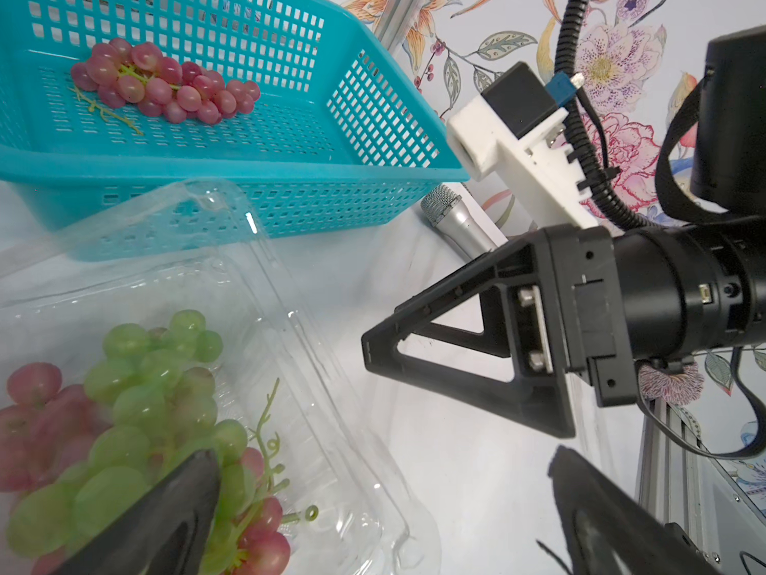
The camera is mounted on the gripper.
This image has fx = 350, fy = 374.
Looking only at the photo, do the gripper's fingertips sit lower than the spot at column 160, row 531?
No
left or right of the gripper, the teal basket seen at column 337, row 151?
Left
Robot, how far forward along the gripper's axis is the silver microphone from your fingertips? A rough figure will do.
Approx. 345 mm
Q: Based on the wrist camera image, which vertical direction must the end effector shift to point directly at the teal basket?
Up
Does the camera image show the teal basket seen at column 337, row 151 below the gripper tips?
No
